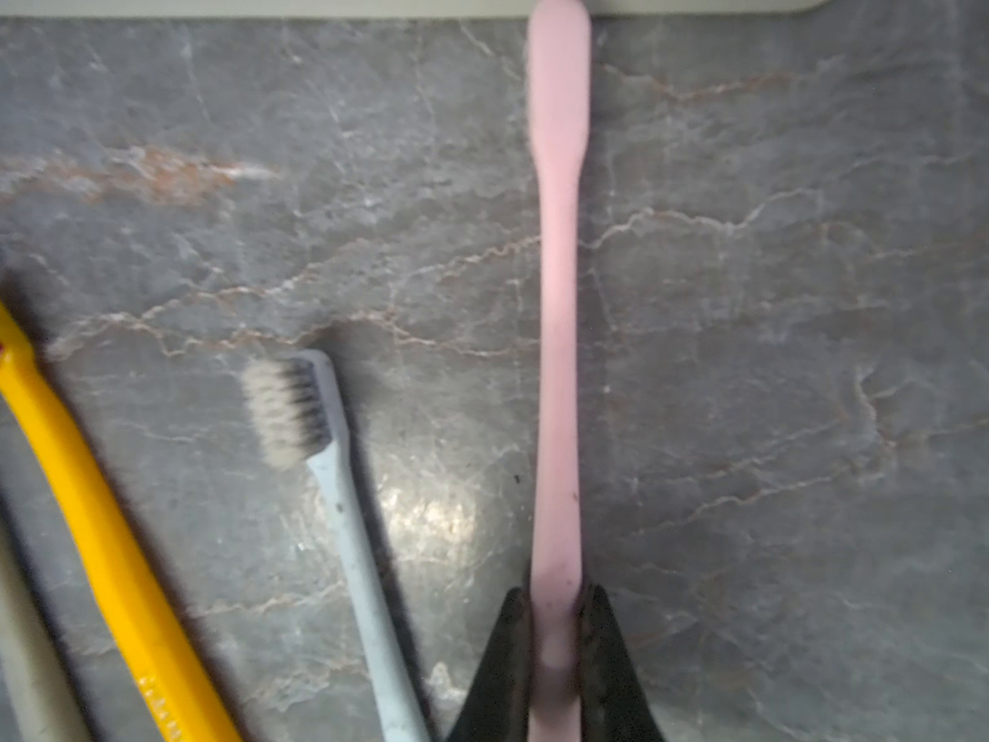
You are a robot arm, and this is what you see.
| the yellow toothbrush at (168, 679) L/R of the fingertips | Left. |
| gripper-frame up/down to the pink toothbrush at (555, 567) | Up 16 millimetres. |
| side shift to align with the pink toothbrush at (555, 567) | Right 1 millimetre. |
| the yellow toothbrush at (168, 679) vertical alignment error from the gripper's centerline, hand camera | Down 18 millimetres. |
